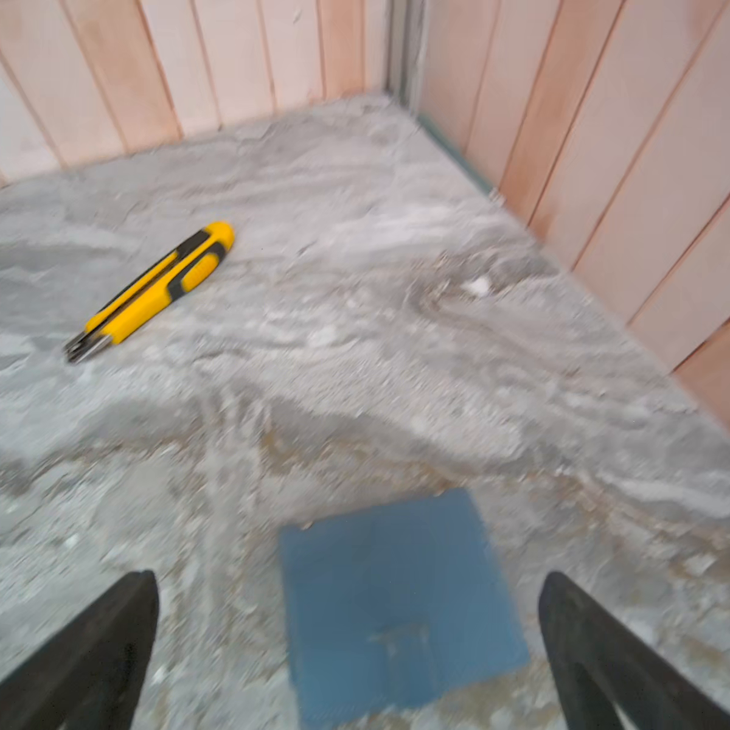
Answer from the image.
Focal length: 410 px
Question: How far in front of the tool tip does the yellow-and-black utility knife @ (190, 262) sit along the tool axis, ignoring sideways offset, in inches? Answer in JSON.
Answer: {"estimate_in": 10.3}

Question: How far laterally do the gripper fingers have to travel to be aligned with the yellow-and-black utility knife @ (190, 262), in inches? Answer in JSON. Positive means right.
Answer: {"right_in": -5.1}

